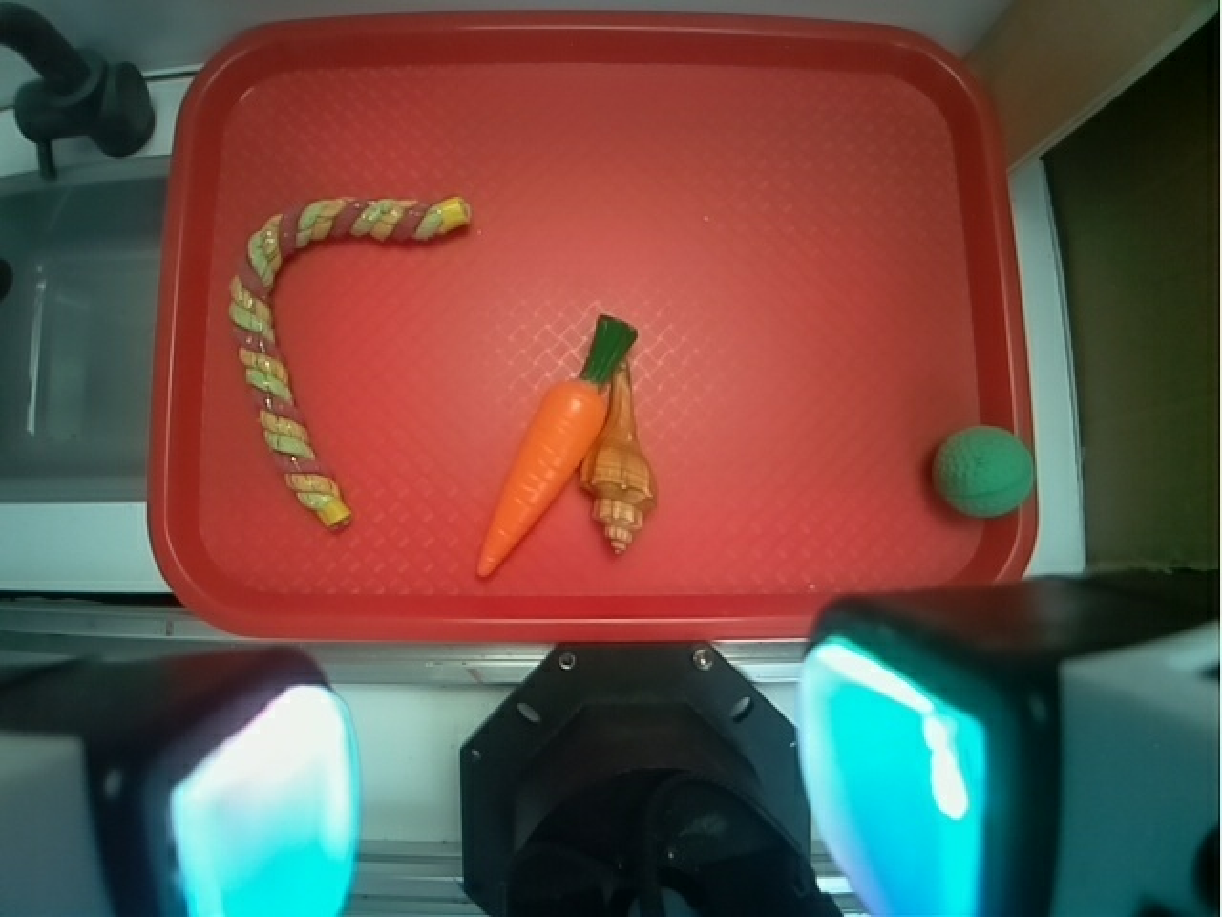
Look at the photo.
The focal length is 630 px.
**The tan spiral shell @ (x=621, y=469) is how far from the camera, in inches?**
About 10.5 in.

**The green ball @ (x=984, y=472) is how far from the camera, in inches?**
About 10.3 in.

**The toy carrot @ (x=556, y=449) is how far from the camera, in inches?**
About 10.8 in.

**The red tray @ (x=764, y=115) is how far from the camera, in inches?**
About 12.2 in.

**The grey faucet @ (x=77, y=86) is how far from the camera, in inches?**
About 10.5 in.

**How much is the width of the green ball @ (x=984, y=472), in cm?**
4.1 cm wide.

